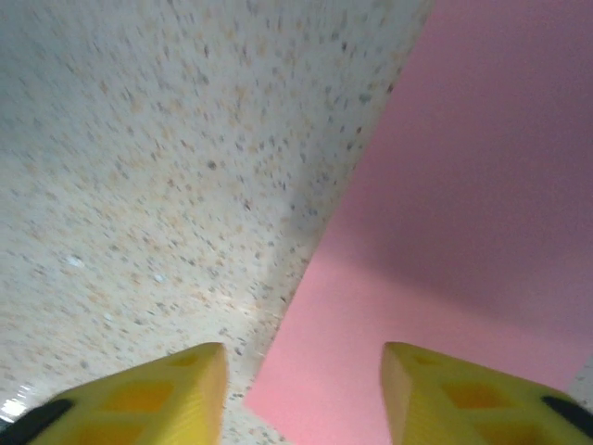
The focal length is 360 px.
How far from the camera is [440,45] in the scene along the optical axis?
0.423 ft

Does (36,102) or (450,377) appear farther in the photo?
(36,102)

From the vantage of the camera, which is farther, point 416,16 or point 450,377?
point 416,16

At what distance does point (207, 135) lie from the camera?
0.525 feet

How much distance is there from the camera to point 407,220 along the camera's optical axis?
0.14 m

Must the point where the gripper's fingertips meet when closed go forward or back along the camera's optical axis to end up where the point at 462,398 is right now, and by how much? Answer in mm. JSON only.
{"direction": "back", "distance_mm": 21}

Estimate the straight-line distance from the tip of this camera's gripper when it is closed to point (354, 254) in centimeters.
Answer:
6.4

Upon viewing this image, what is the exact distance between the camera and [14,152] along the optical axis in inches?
7.66

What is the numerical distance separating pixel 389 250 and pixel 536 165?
5.9cm

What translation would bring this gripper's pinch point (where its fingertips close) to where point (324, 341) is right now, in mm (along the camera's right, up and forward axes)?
(10, -15, 64)

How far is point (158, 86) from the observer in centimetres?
16.4

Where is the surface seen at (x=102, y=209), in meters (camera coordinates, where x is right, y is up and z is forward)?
(-0.099, 0.009, 0.183)

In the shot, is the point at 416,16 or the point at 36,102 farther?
the point at 36,102

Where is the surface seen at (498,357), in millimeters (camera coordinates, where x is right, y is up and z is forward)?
(76, -50, 137)

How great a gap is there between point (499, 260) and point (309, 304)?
0.08 m

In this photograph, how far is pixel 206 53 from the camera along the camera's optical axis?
0.508ft

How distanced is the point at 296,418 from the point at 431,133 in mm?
137

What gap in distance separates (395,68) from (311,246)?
0.250ft

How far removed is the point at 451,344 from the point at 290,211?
8.3cm

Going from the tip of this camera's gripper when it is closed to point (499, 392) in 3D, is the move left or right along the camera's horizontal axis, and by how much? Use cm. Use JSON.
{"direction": "right", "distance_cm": 3.6}

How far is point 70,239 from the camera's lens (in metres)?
0.19

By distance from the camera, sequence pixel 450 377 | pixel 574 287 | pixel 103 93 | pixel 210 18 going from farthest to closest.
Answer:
pixel 103 93, pixel 210 18, pixel 574 287, pixel 450 377

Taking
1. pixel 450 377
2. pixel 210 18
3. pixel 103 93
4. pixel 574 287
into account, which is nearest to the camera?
pixel 450 377

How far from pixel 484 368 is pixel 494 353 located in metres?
0.08

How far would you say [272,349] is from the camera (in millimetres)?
165

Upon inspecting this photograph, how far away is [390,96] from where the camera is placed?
0.14m

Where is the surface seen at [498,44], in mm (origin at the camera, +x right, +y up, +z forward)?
(69, 63, 124)
